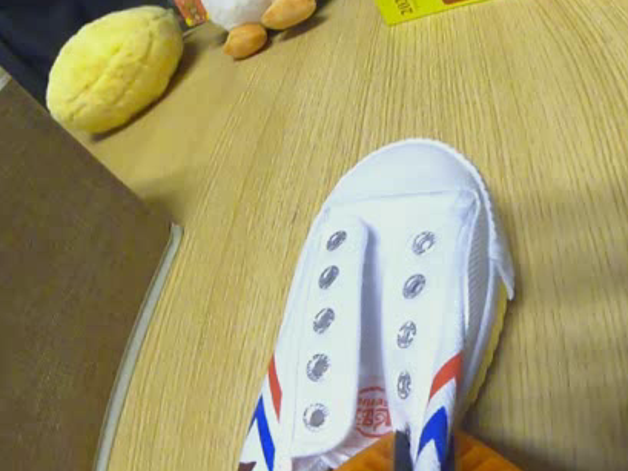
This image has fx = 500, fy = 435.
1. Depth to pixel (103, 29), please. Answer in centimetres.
Close to 44.9 cm.
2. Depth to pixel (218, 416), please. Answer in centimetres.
Close to 21.2 cm.
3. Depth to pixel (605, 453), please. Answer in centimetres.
Close to 12.3 cm.
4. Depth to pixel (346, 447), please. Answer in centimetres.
Close to 13.7 cm.
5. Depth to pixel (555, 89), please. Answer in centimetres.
Close to 23.9 cm.
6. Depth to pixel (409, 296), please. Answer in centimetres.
Close to 15.7 cm.
